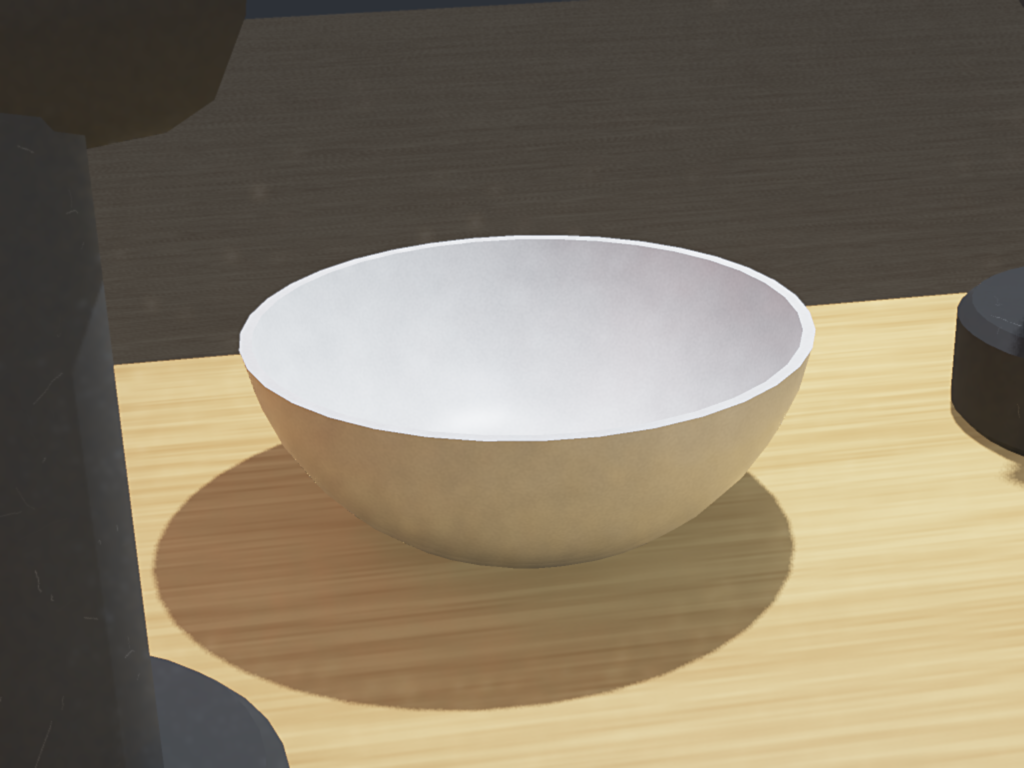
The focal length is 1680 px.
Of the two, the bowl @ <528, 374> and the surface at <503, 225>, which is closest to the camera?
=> bowl @ <528, 374>
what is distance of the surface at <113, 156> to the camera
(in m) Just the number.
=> 3.19
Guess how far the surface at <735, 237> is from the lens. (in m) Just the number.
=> 2.64
